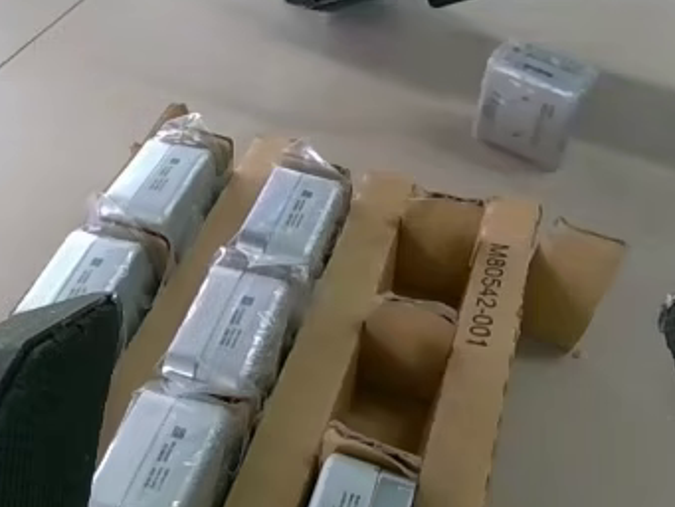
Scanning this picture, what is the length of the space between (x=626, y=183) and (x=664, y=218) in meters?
0.022

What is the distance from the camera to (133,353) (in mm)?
208

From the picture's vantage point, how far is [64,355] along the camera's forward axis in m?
0.079

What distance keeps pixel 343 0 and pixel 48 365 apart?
314 millimetres

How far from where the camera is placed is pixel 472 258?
0.796ft

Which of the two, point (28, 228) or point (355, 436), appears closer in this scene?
point (355, 436)

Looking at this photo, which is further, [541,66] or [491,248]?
[541,66]

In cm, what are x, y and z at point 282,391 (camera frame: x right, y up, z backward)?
(-1.4, -3.5, -19.7)

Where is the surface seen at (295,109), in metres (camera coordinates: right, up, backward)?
(-0.017, 0.060, -0.327)

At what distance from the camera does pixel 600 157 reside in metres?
0.325

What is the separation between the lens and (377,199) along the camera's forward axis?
246mm

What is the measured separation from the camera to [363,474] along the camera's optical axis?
17.7cm

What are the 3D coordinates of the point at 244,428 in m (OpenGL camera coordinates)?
(-0.023, -0.043, -0.190)

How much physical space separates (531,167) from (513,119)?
2.1 cm

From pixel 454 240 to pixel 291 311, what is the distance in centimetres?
6.5

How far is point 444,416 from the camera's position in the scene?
0.194m

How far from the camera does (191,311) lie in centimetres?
20.4

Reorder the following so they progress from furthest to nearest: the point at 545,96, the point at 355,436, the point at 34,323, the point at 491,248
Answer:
the point at 545,96, the point at 491,248, the point at 355,436, the point at 34,323

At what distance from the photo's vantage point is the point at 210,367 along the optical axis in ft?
0.630

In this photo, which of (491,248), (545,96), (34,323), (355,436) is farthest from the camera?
(545,96)

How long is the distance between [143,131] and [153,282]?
0.339ft

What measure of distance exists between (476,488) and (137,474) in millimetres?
77

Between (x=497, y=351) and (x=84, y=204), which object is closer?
(x=497, y=351)
